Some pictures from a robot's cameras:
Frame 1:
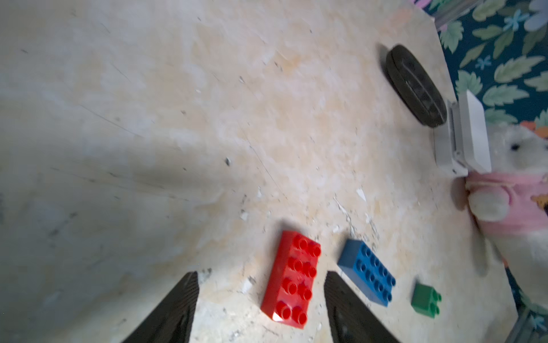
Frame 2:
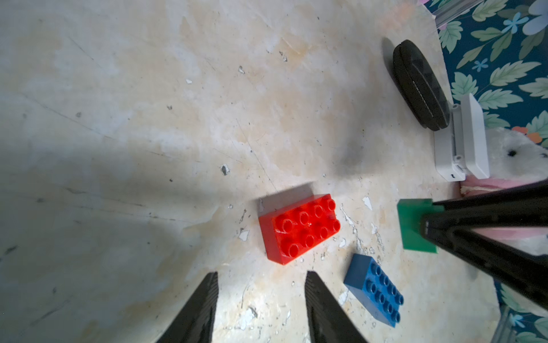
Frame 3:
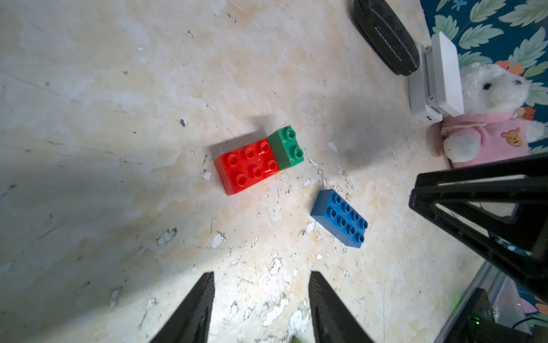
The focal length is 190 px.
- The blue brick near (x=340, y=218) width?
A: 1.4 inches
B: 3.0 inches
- A
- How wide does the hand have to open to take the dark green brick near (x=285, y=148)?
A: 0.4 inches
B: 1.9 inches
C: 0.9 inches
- C
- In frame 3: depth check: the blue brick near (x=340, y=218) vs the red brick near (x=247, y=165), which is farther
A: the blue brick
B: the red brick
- A
